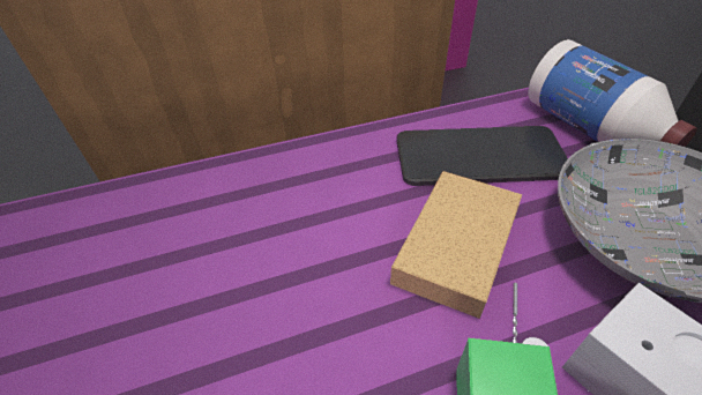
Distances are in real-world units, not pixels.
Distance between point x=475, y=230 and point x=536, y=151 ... 5 inches
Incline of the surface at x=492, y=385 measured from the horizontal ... 0°
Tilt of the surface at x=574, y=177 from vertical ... 40°
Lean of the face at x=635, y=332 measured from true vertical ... 90°
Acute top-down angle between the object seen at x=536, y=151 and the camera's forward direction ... 90°
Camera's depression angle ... 44°
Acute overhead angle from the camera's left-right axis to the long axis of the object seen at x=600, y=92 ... 58°
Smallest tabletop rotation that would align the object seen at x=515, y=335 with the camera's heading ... 16°
